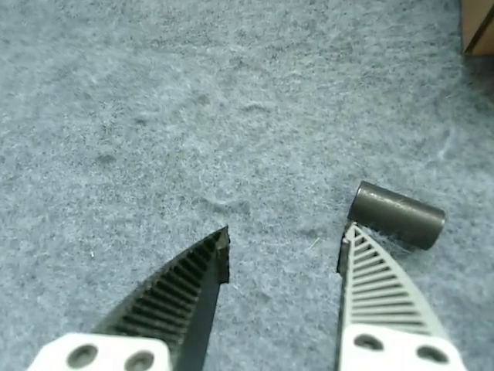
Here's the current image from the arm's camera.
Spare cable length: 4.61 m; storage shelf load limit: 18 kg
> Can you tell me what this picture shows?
A gripper's two ribbed fingers are held open over a grey felt-like surface, with a small dark cylinder lying near the right finger and the corner of a brown object at the top right.
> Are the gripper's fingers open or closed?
Open
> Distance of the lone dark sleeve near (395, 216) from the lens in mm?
140
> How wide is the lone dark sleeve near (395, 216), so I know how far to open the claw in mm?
17
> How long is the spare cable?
The spare cable is 4.61 m long.
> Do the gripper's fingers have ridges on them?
Yes, they do.
